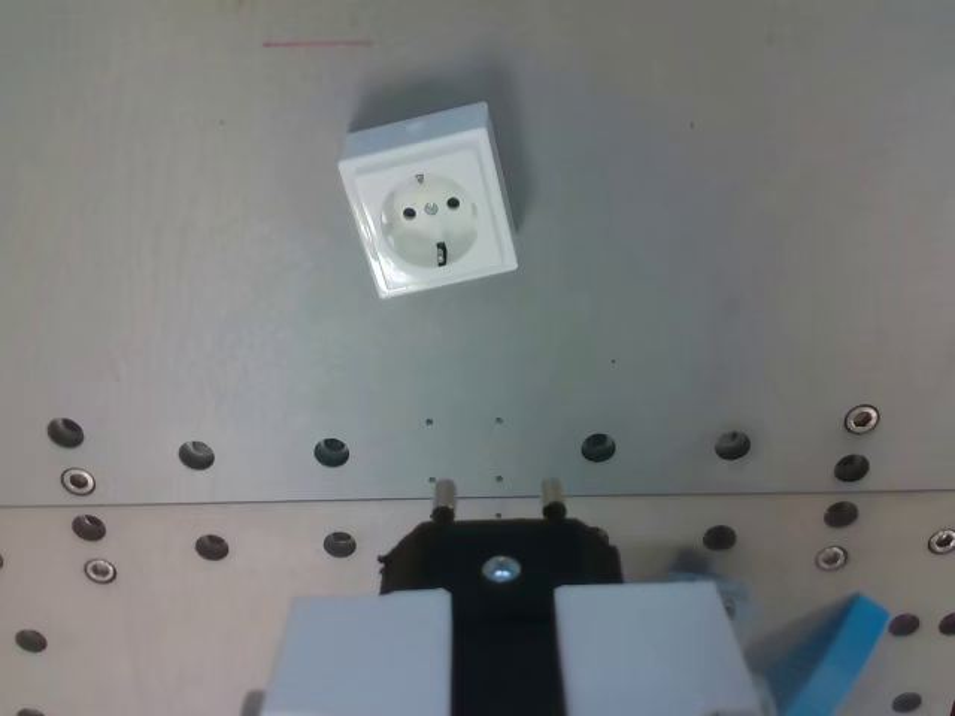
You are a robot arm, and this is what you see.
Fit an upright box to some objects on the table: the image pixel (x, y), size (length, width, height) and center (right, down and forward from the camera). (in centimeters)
- white power socket: [426, 196], [6.2, 6.1, 5.2], [-1.9, -7.0, 38.9] cm

